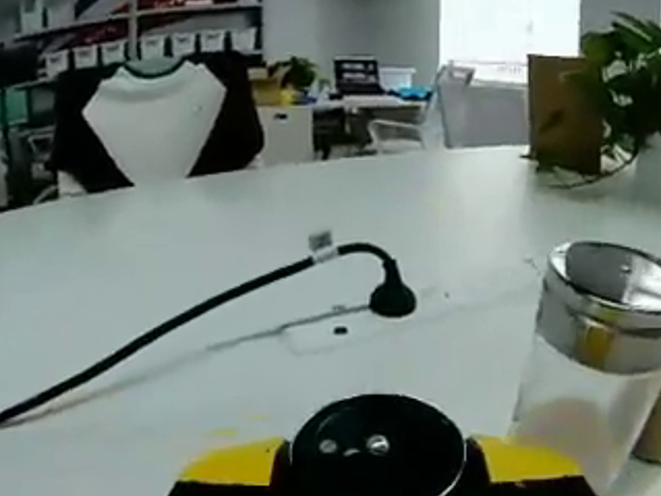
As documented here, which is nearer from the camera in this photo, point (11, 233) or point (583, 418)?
point (583, 418)

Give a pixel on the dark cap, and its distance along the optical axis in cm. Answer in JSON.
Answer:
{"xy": [374, 457], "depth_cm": 9.9}

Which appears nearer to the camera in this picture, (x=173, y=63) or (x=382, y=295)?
(x=382, y=295)

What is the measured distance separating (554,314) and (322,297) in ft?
0.846

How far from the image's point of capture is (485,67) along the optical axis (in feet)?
10.718

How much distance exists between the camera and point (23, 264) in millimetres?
454

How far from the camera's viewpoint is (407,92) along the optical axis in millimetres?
3166

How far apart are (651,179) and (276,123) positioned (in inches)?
87.68

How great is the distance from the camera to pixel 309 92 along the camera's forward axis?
9.771 ft

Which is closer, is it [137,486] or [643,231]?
[137,486]

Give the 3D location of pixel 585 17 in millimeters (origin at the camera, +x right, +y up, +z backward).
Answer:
(1583, 1495, -2162)

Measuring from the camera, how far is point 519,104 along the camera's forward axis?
6.801 feet

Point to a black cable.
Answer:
(129, 349)

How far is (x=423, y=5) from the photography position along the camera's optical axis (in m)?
3.873

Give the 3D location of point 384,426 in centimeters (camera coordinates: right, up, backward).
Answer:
(1.3, -4.7, -10.9)

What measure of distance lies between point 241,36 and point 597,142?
434.0 cm

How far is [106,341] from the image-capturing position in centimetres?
30.9

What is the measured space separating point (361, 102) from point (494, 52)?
4.370 feet

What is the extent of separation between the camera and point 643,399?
0.365 feet
